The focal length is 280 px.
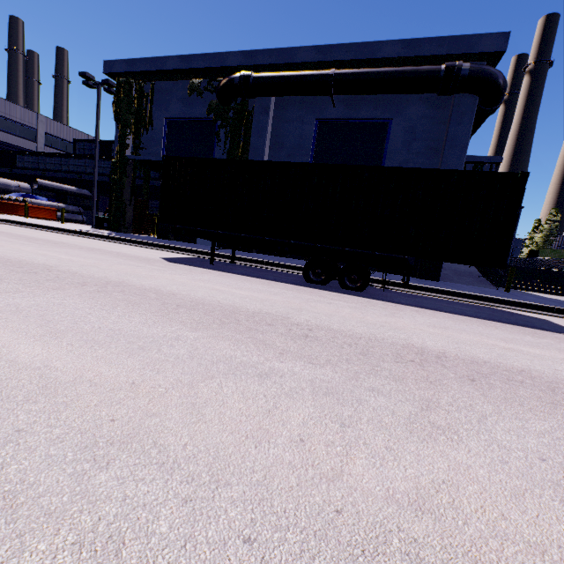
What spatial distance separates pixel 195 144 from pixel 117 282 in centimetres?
1565

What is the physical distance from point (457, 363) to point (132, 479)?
3.43 metres

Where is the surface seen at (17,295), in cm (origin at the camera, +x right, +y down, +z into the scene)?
(-336, 17, 358)

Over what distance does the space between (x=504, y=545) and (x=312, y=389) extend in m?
1.30

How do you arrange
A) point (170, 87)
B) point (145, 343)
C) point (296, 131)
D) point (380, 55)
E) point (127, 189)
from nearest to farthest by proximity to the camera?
point (145, 343), point (380, 55), point (296, 131), point (170, 87), point (127, 189)

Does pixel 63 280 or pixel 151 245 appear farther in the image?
pixel 151 245

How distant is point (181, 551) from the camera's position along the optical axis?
995 mm

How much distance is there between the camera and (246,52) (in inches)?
592

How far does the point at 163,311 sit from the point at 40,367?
1750mm

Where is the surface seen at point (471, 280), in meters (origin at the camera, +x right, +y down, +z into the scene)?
(10.33, -0.07, 15.34)

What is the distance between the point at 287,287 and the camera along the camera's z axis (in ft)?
23.7

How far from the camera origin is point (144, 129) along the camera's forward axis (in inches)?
739

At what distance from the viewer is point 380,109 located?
14.4 meters

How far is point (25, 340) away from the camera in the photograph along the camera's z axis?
2402 mm

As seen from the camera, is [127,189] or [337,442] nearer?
[337,442]

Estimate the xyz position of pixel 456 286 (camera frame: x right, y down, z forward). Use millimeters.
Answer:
(7464, 208, 12094)

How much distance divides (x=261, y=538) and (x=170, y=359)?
5.41 feet

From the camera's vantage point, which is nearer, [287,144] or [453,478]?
[453,478]

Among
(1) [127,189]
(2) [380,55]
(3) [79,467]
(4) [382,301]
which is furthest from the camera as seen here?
(1) [127,189]

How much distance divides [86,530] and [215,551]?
0.47 m

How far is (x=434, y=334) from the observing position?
4.54 meters

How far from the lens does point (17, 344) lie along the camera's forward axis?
7.62 feet

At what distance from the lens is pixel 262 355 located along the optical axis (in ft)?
9.09
